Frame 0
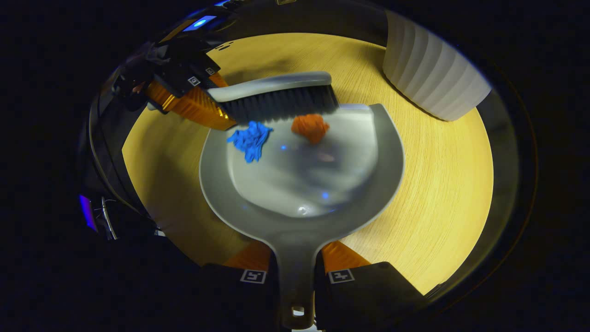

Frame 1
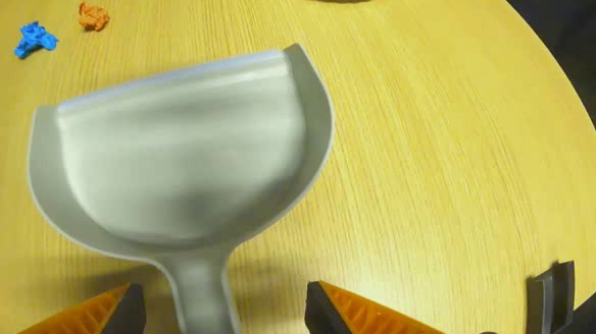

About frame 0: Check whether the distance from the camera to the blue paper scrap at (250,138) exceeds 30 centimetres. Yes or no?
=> No.
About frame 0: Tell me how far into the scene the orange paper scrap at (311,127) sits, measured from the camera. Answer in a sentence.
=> The z-distance from the camera to the orange paper scrap at (311,127) is 15.0 centimetres.
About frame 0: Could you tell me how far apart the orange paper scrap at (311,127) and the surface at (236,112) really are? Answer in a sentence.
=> The surface at (236,112) lies at a distance from the orange paper scrap at (311,127) of about 8.5 centimetres.
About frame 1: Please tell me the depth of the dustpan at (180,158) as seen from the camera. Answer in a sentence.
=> The distance from the camera to the dustpan at (180,158) comes out to 19.8 centimetres.
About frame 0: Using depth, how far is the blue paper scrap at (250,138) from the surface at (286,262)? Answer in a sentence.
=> From the blue paper scrap at (250,138) to the surface at (286,262) it is 14.5 centimetres.
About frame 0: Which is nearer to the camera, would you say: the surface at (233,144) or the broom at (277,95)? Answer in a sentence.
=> Of the surface at (233,144) and the broom at (277,95), the lower depth value goes to the broom at (277,95).
